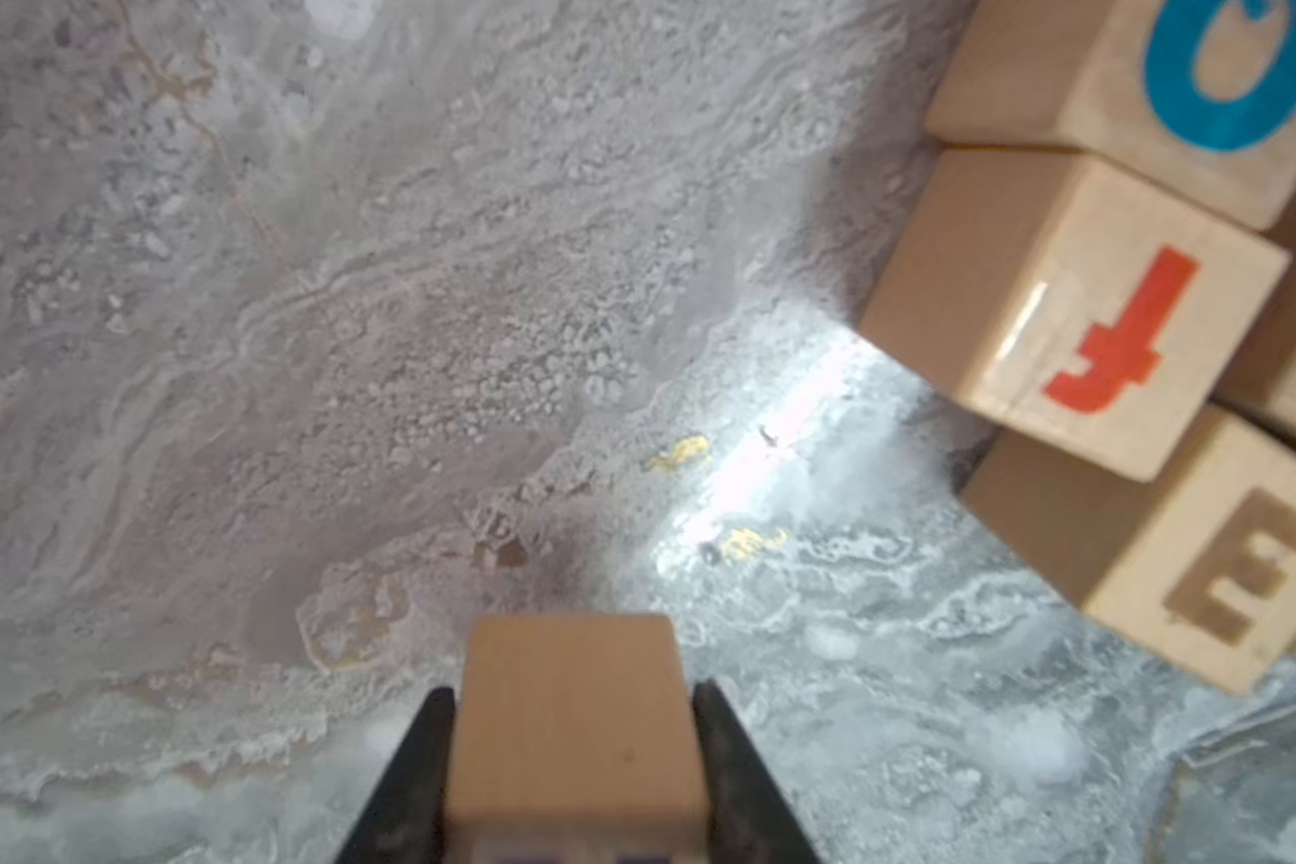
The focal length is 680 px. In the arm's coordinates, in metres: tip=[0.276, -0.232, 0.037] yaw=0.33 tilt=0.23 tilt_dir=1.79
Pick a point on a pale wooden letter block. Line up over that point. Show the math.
Pale wooden letter block: pixel (1066, 297)
Spot straight below the gripper: (577, 718)
Error right in the picture ≈ 0.056 m
Error up in the picture ≈ 0.057 m
Picture right, in the arm's axes = (cos(yaw), sin(yaw)) = (cos(0.33), sin(0.33)) = (0.946, 0.324)
Picture up, in the arm's axes = (-sin(yaw), cos(yaw)) = (-0.324, 0.946)
Move = error right × picture right + error up × picture up = 0.056 × (0.946, 0.324) + 0.057 × (-0.324, 0.946) = (0.035, 0.072) m
New position = tip + move = (0.276, -0.232) + (0.035, 0.072) = (0.311, -0.160) m
Distance to move = √(0.035² + 0.072²) = 0.080 m
Lined up before the move (within 0.02 m)? 0.080 ≥ 0.02, so no
